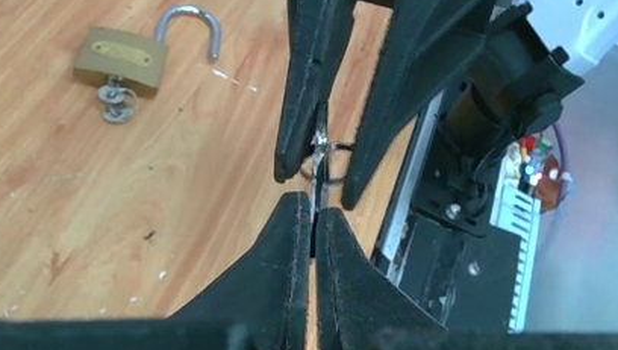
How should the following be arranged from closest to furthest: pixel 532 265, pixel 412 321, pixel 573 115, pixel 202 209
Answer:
pixel 412 321, pixel 202 209, pixel 532 265, pixel 573 115

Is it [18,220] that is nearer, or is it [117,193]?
[18,220]

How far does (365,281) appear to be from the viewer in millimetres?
96

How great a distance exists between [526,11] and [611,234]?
24.7 centimetres

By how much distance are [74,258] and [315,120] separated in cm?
34.6

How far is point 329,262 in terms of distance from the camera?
0.103 m

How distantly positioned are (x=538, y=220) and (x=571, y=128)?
0.134 m

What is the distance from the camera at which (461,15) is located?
0.165m

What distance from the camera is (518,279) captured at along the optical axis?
0.553 m

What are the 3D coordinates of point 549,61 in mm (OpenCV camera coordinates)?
(178, -85, 479)

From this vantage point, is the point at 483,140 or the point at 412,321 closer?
the point at 412,321

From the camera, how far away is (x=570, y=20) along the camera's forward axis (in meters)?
0.473

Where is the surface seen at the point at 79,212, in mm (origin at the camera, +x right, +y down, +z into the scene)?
(-164, 27, 472)

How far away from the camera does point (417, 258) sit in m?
0.538

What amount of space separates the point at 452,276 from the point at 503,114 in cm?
13.6

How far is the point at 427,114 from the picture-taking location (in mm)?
617

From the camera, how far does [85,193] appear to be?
482 mm

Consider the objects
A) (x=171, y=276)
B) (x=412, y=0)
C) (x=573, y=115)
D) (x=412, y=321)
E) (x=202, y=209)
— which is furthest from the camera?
(x=573, y=115)

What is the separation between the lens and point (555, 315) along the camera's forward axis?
1.798 feet

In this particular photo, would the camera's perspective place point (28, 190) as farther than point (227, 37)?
No

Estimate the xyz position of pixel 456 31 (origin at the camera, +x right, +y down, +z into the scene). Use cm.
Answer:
(4.2, -4.1, 18.3)

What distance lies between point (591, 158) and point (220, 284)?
63.8 cm

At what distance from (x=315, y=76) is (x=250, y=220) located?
365 mm
